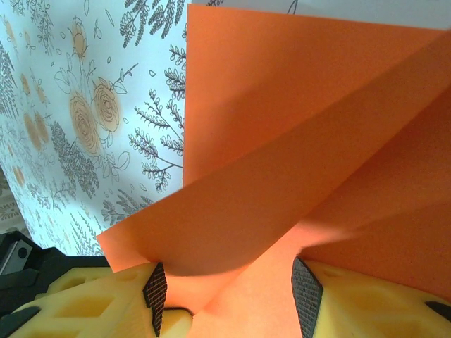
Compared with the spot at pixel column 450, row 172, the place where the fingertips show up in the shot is lower.
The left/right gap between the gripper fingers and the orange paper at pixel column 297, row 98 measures 0.7 in right.
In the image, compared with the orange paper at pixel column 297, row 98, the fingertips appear lower.
